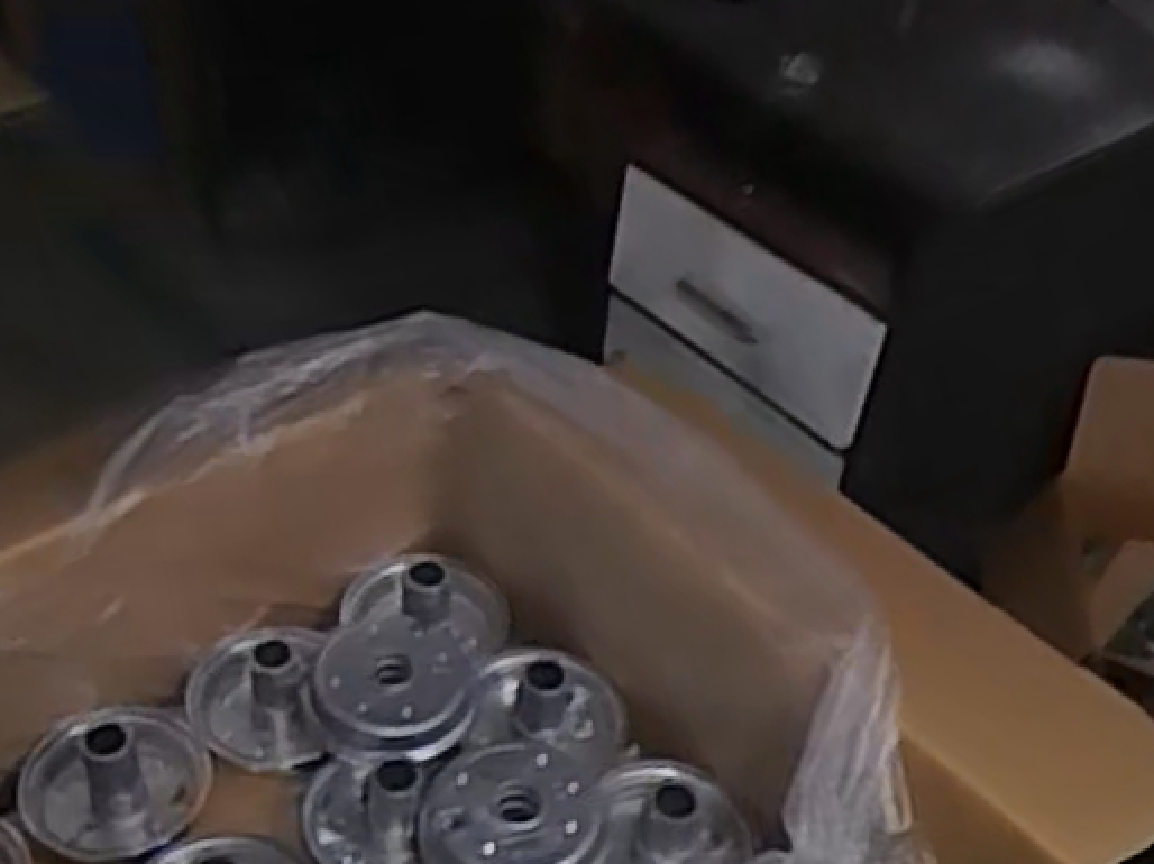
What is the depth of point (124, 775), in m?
0.696
